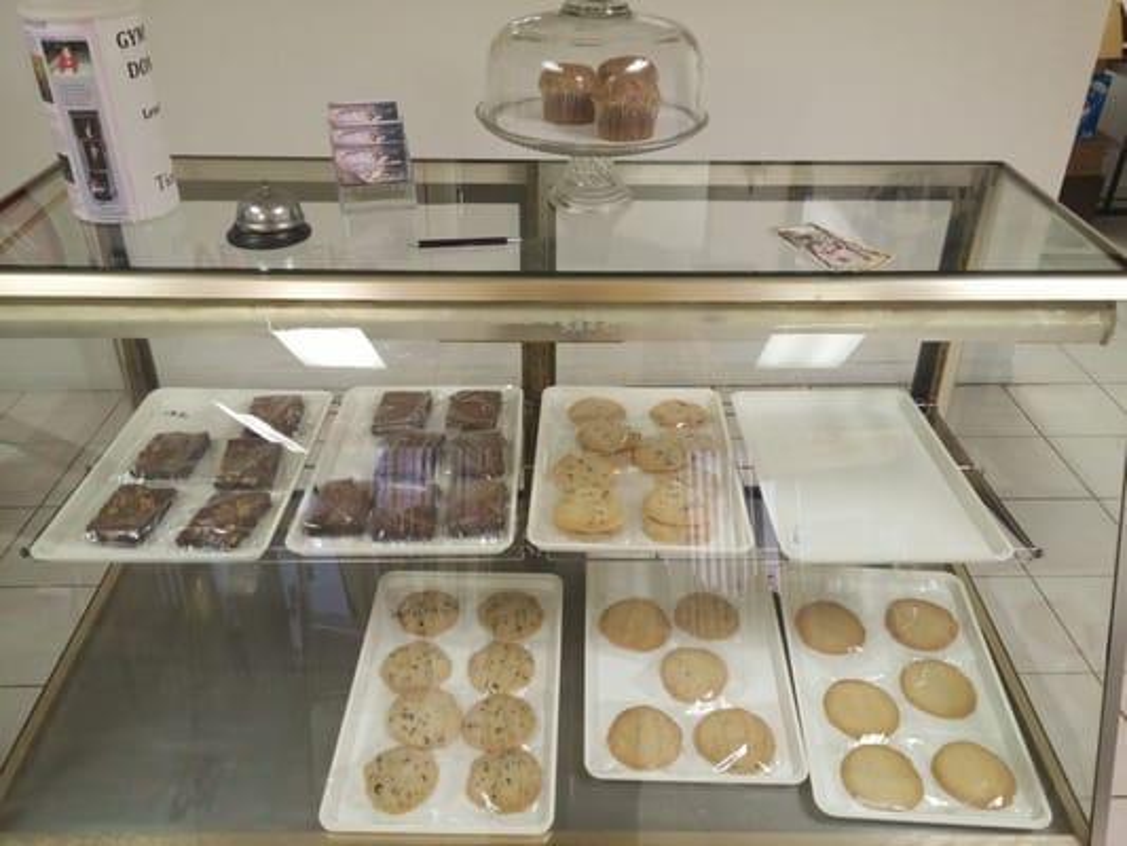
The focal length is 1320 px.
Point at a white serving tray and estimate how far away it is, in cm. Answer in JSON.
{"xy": [187, 489], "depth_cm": 161.3}
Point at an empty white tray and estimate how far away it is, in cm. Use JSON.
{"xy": [861, 481], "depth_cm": 165.9}
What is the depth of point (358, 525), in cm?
157.5
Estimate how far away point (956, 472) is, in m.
1.656
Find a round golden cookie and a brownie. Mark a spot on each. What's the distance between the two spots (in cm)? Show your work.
Round golden cookie: pixel (882, 779), depth ≈ 155.6 cm
Brownie: pixel (225, 521), depth ≈ 157.2 cm
Gap in the image plane ≈ 83.4 cm
Depth gap = 157.2 - 155.6 = 1.6 cm
Distance = √(gap in the image plane² + depth gap²) = √(83.4² + 1.6²) = 83.4 cm
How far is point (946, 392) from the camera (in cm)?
177.7
